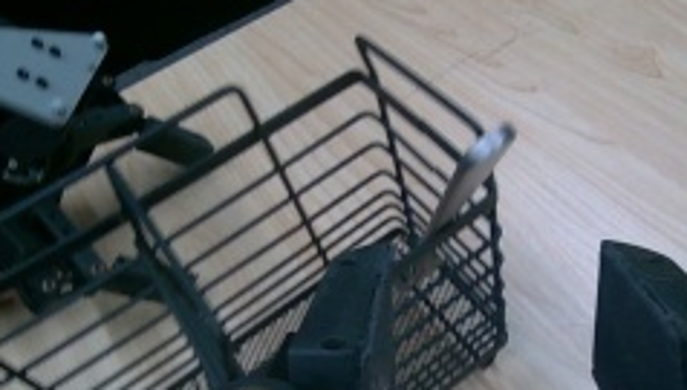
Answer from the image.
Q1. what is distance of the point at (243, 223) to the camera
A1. Close to 36.9 centimetres.

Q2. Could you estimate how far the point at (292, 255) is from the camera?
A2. It's roughly 33.6 centimetres from the lens.

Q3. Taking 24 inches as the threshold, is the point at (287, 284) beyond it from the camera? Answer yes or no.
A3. No

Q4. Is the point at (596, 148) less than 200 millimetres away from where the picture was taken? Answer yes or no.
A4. No

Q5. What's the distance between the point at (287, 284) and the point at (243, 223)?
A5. Around 5.2 centimetres.

